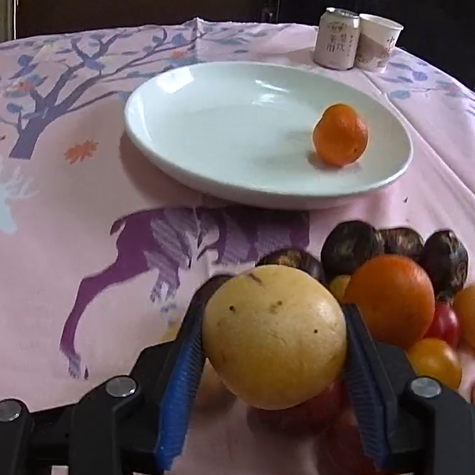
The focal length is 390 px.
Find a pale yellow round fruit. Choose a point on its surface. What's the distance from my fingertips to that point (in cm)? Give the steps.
Where the fingertips would meet: pixel (271, 319), depth: about 13.1 cm
Pale yellow round fruit: pixel (275, 331), depth: about 9.4 cm
Forward = object depth - fingertip depth = 9.4 - 13.1 = -3.7 cm
Right of the fingertips: about 0.1 cm
Down from the fingertips: about -0.7 cm
Distance = sqrt(forward^2 + right^2 + down^2) = sqrt((-3.7)^2 + 0.1^2 + (-0.7)^2) = 3.8 cm
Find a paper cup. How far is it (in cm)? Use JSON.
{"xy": [380, 34], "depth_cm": 53.5}
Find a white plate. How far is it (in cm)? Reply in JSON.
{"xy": [230, 128], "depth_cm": 35.8}
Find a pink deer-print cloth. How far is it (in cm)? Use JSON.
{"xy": [5, 248], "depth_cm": 21.4}
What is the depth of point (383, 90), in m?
0.518
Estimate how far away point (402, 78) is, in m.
0.565
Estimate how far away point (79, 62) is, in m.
0.472
